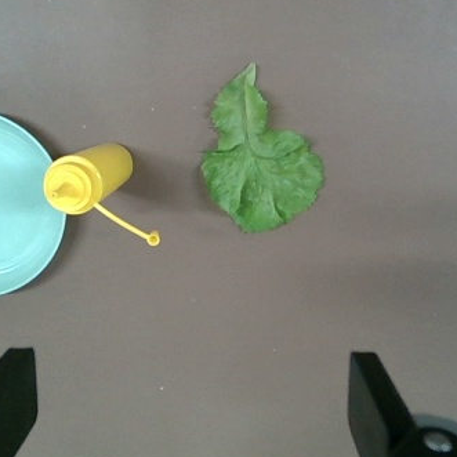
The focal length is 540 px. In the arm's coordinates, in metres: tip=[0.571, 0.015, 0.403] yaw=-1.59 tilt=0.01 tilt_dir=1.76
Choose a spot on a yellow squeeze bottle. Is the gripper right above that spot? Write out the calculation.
Yellow squeeze bottle: pixel (80, 180)
Spot straight below the gripper: (221, 183)
Offset right in the picture ≈ -0.105 m
Offset up in the picture ≈ 0.023 m
Picture right, in the arm's axes = (cos(yaw), sin(yaw)) = (cos(-1.59), sin(-1.59)) = (-0.019, -1.000)
Picture up, in the arm's axes = (-sin(yaw), cos(yaw)) = (1.000, -0.019)
Move = offset right × picture right + offset up × picture up = -0.105 × (-0.019, -1.000) + 0.023 × (1.000, -0.019) = (0.025, 0.105) m
Goal = tip + move = (0.571, 0.015) + (0.025, 0.105) = (0.596, 0.120) m
Length of the move = √(0.025² + 0.105²) = 0.108 m
Lined up (within 0.02 m)? 0.108 ≥ 0.02, so no
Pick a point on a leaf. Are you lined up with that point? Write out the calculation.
Leaf: pixel (264, 177)
Spot straight below the gripper: (221, 183)
Offset right in the picture ≈ 0.045 m
Offset up in the picture ≈ 0.005 m
Picture right, in the arm's axes = (cos(yaw), sin(yaw)) = (cos(-1.59), sin(-1.59)) = (-0.019, -1.000)
Picture up, in the arm's axes = (-sin(yaw), cos(yaw)) = (1.000, -0.019)
Move = offset right × picture right + offset up × picture up = 0.045 × (-0.019, -1.000) + 0.005 × (1.000, -0.019) = (0.004, -0.045) m
Goal = tip + move = (0.571, 0.015) + (0.004, -0.045) = (0.575, -0.030) m
Length of the move = √(0.004² + (-0.045)²) = 0.045 m
Lined up (within 0.02 m)? 0.045 ≥ 0.02, so no
